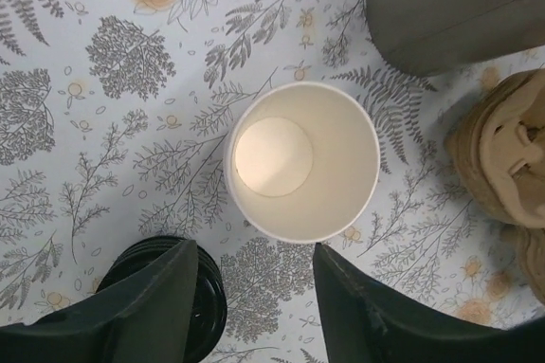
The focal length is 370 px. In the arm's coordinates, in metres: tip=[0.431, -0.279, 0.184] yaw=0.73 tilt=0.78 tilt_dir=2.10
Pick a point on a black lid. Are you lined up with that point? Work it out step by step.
Black lid: at (209, 309)
Going straight down, the gripper lands at: (220, 205)
Gap right in the picture ≈ -0.013 m
Gap up in the picture ≈ -0.068 m
Picture right, in the arm's axes = (cos(yaw), sin(yaw)) = (cos(0.73), sin(0.73)) = (0.745, 0.667)
Picture up, in the arm's axes = (-sin(yaw), cos(yaw)) = (-0.667, 0.745)
Move = gap right * picture right + gap up * picture up = -0.013 * (0.745, 0.667) + (-0.068) * (-0.667, 0.745) = (0.036, -0.059) m
Goal = tip + move = (0.431, -0.279) + (0.036, -0.059) = (0.467, -0.338) m
Distance to move = sqrt(0.036^2 + (-0.059)^2) = 0.069 m
Lined up (within 0.02 m)? 0.069 >= 0.02, so no
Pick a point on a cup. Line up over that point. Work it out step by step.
Cup: at (301, 155)
Going straight down, the gripper lands at: (220, 205)
Gap right in the picture ≈ 0.062 m
Gap up in the picture ≈ 0.040 m
Picture right, in the arm's axes = (cos(yaw), sin(yaw)) = (cos(0.73), sin(0.73)) = (0.745, 0.667)
Picture up, in the arm's axes = (-sin(yaw), cos(yaw)) = (-0.667, 0.745)
Move = gap right * picture right + gap up * picture up = 0.062 * (0.745, 0.667) + 0.040 * (-0.667, 0.745) = (0.020, 0.071) m
Goal = tip + move = (0.431, -0.279) + (0.020, 0.071) = (0.451, -0.208) m
Distance to move = sqrt(0.020^2 + 0.071^2) = 0.074 m
Lined up to begin with (within 0.02 m)? 0.074 >= 0.02, so no
